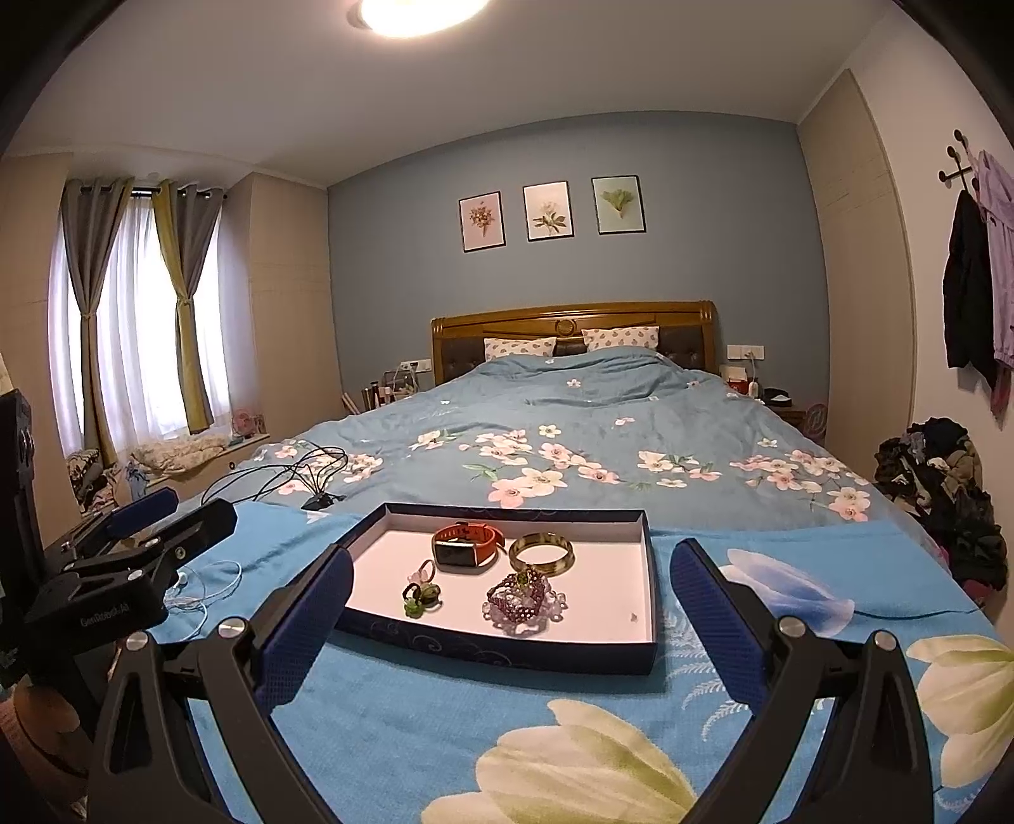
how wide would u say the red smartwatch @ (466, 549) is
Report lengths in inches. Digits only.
2.8

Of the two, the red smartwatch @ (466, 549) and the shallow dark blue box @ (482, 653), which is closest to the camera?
shallow dark blue box

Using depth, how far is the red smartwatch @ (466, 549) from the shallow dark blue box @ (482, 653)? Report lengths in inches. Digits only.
5.0

